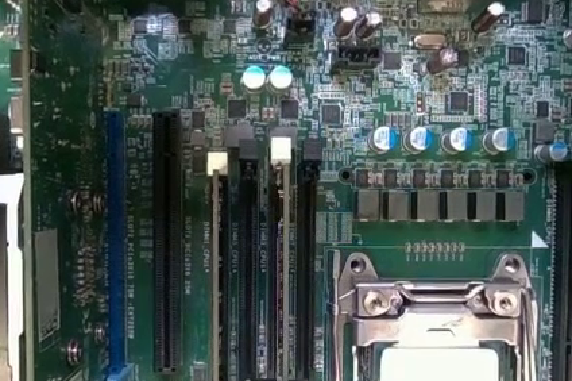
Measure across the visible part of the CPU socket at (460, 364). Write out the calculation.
Real size ≈ 7.2 cm
Endpoints: (339, 364), (537, 364)
Apparent size = 537 - 339 = 198 px
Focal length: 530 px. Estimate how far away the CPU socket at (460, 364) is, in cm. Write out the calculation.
Depth = focal length * real size / apparent size = 530 * 7.2 / 198 = 19.3 cm
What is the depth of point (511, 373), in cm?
18.9
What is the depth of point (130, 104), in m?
0.189
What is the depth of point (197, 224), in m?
0.191
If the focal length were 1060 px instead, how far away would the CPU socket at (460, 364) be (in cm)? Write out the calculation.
Depth = focal length * real size / apparent size = 1060 * 7.2 / 198 = 38.5 cm
